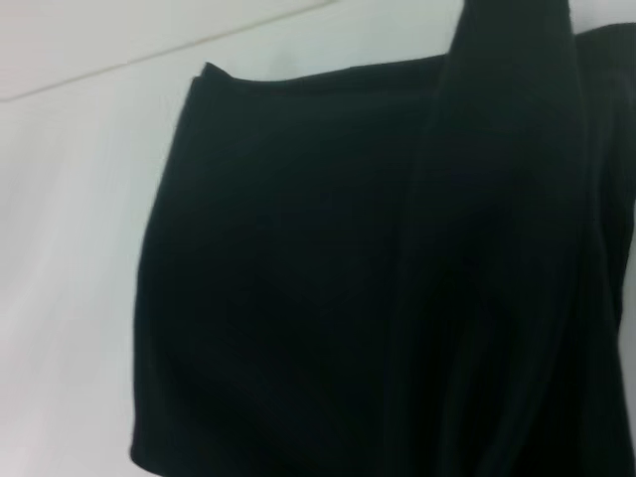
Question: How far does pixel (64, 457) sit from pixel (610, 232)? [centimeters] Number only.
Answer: 33.3

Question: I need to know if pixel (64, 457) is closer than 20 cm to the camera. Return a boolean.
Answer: false

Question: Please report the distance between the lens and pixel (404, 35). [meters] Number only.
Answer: 0.329

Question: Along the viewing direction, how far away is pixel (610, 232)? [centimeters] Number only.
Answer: 23.8

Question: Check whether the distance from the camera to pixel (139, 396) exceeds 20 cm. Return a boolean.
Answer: true

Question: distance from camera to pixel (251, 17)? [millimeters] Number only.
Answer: 415

